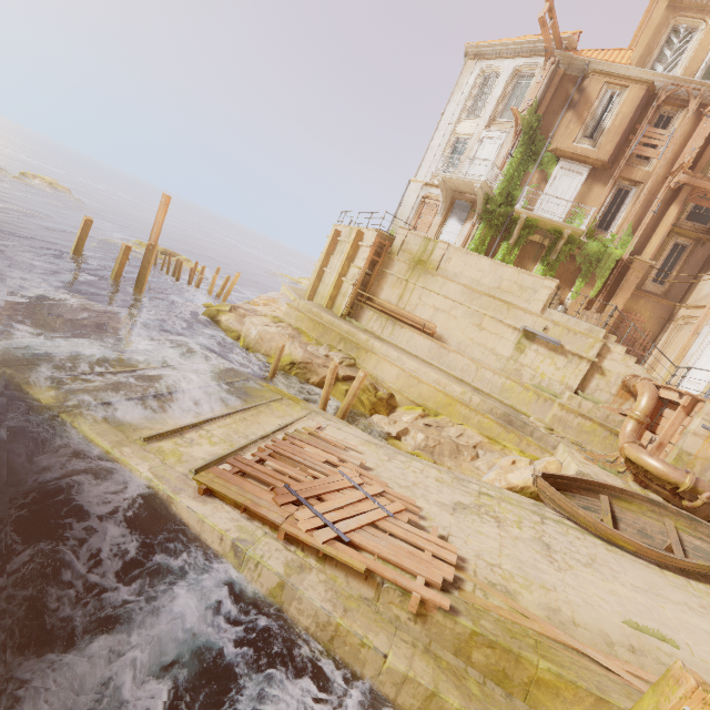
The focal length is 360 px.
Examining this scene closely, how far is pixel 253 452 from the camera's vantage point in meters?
9.20

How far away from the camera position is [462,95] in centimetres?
2272

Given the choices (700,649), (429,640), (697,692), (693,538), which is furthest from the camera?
(693,538)

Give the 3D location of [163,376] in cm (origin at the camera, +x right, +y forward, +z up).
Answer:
(-617, 1145, -70)

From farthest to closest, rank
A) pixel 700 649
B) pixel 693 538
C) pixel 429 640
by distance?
pixel 693 538 → pixel 700 649 → pixel 429 640

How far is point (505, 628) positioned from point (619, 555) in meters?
5.21

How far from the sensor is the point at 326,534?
6.47 m

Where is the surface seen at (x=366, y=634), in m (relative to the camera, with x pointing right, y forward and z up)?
(0.18, 5.47, -4.30)

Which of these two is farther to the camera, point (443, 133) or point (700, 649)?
point (443, 133)

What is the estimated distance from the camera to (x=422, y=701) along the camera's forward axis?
201 inches

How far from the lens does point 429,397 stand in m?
15.5

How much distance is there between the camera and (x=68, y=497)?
6703mm

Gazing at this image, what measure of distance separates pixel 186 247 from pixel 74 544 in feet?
167

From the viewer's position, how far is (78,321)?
43.4 ft

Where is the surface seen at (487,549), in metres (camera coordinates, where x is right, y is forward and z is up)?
(2.89, 7.75, -4.25)

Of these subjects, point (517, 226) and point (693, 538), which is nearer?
point (693, 538)

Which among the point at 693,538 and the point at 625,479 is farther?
the point at 625,479

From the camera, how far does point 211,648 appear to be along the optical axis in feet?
18.1

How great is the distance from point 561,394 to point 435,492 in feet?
28.0

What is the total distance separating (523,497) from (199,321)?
16.8m

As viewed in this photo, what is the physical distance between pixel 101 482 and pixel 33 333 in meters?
7.18

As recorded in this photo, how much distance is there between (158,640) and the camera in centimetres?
532

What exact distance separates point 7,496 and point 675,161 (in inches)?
1108
